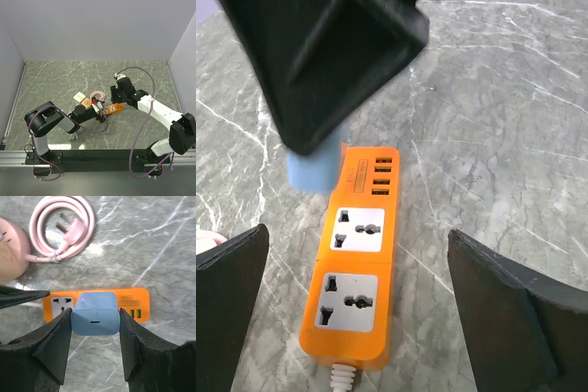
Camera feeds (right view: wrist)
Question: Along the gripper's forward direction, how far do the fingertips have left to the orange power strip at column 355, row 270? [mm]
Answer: Approximately 10 millimetres.

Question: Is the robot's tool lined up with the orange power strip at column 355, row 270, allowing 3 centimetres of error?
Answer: No.

